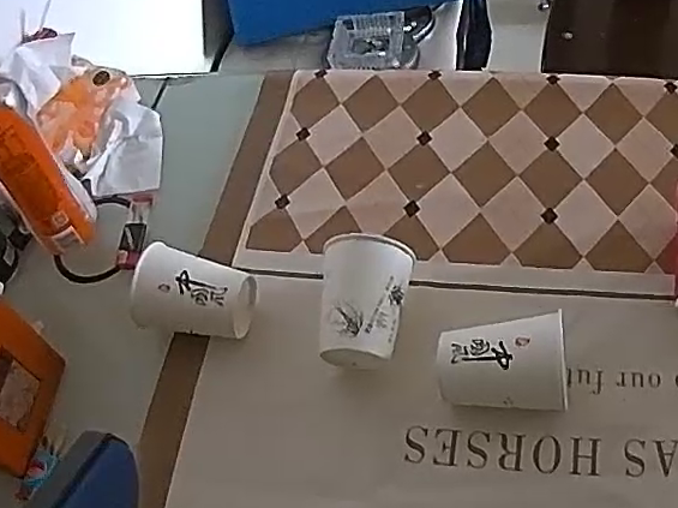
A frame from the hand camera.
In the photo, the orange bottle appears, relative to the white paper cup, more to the left.
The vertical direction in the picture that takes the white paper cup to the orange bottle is up.
